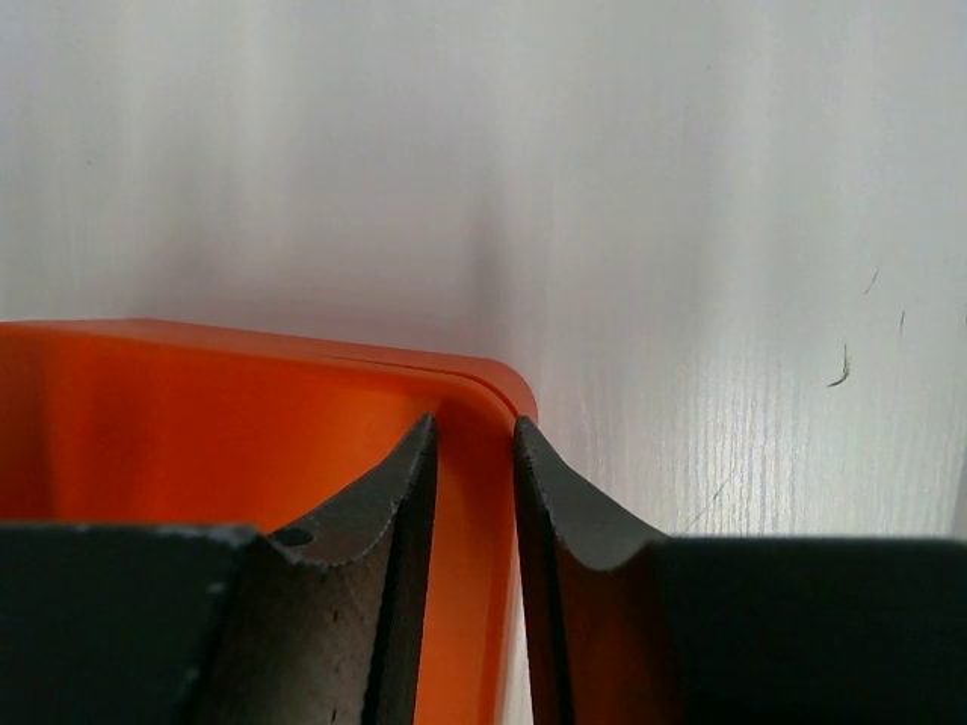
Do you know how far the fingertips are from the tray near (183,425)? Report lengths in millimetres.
Approx. 81 millimetres

